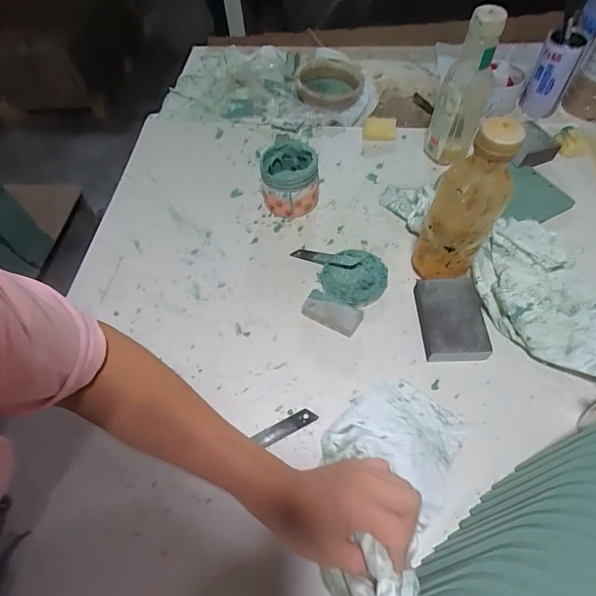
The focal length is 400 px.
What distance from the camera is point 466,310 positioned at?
1.534 feet

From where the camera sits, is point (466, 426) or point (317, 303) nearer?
point (466, 426)

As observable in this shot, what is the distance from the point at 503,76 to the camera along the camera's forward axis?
2.342ft

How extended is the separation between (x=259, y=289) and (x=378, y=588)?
0.346 meters

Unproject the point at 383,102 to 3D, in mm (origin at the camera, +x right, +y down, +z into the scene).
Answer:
(167, -384, 777)

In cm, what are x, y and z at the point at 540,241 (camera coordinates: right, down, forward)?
(29.7, -7.0, 48.6)

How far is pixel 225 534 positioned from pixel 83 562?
0.436 feet

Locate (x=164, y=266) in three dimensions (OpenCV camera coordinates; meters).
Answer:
(-0.186, -0.044, 0.550)

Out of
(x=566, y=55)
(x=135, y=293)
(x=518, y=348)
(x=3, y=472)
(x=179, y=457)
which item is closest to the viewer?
(x=3, y=472)

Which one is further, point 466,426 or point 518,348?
point 518,348

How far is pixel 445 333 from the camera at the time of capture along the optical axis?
45.4 centimetres

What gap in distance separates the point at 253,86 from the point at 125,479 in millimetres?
704

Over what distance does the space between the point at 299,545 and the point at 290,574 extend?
8.0 centimetres

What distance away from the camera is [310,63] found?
31.08 inches

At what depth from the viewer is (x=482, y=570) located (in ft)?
0.912

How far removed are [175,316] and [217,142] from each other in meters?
0.334

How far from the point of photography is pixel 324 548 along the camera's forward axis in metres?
0.302

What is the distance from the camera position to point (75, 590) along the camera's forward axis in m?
0.360

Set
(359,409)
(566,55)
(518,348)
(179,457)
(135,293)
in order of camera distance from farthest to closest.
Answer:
(566,55)
(135,293)
(518,348)
(359,409)
(179,457)

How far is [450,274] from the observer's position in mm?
483

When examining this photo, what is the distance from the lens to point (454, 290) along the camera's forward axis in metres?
0.481

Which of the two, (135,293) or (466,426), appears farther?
(135,293)

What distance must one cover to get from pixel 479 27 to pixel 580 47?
29.1 centimetres
